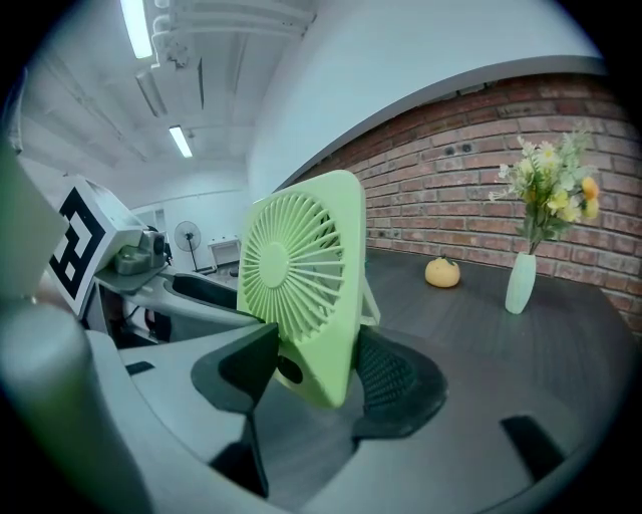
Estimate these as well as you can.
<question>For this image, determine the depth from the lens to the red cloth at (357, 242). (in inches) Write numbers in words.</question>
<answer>not in frame</answer>
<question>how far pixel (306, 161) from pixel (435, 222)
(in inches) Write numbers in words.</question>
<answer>forty inches</answer>
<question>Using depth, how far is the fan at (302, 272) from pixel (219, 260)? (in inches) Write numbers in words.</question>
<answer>one hundred seventy-eight inches</answer>
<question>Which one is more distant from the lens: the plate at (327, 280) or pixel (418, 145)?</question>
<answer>can't see any plate</answer>
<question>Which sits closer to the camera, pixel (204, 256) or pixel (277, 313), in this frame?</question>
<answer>pixel (277, 313)</answer>
